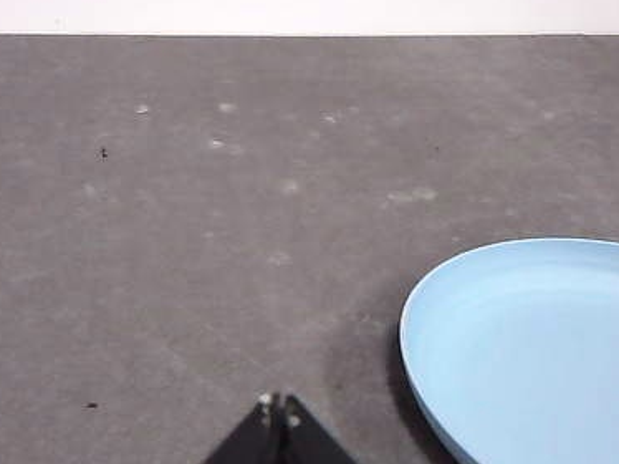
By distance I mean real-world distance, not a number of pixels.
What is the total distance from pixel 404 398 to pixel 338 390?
0.092ft

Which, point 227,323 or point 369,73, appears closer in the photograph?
point 227,323

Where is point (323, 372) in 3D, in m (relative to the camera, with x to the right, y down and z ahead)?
(0.006, 0.061, 0.325)

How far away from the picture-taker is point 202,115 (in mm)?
582

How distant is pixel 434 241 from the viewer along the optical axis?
0.436 m

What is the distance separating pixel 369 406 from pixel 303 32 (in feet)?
1.863

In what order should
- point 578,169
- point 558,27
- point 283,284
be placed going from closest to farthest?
point 283,284, point 578,169, point 558,27

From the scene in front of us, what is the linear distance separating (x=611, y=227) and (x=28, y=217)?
345 mm

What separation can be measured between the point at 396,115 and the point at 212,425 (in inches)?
14.87

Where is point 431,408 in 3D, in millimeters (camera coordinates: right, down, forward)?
(46, 66, 281)

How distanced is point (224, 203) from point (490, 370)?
0.651 ft

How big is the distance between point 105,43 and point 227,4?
0.435 feet

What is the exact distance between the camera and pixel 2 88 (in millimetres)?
599

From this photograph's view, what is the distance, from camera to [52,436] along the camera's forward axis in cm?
27.9

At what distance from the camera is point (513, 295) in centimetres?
37.7

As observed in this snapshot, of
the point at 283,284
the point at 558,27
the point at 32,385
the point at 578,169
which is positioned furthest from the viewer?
the point at 558,27

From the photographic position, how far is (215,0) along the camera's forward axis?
0.766m

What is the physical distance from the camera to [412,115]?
61.4 cm

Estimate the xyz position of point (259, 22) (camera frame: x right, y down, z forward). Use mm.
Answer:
(-52, -215, 785)

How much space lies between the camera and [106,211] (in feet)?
1.432

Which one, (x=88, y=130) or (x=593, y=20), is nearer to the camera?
(x=88, y=130)

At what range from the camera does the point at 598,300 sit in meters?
0.382
